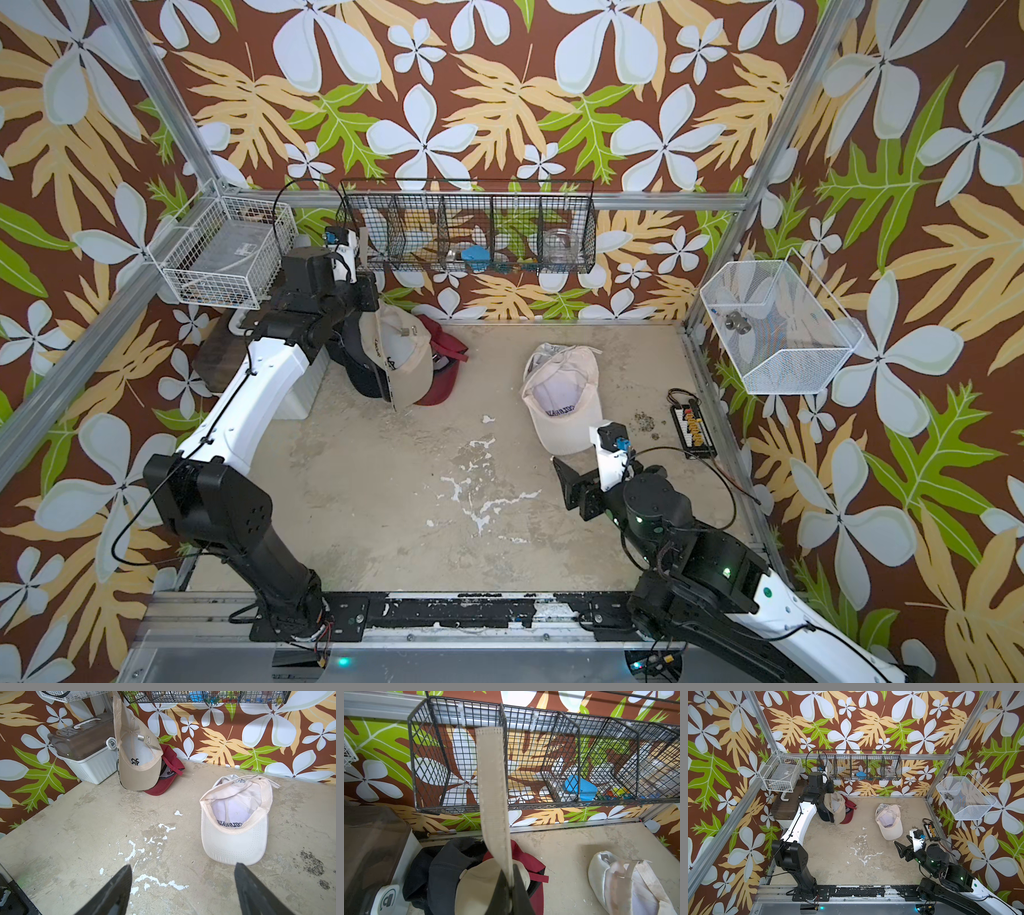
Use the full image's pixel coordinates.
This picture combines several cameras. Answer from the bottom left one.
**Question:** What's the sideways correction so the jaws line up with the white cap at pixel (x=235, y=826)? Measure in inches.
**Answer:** right: 6.2

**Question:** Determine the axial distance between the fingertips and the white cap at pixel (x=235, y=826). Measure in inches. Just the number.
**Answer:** 10.1

